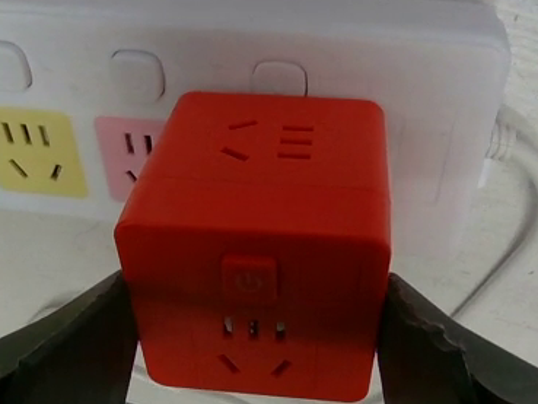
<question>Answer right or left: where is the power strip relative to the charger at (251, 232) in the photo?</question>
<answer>Left.</answer>
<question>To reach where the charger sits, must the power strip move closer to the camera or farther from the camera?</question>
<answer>Closer.</answer>
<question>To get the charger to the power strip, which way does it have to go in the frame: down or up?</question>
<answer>Up.</answer>
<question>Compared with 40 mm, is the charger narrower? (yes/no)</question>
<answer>No.</answer>
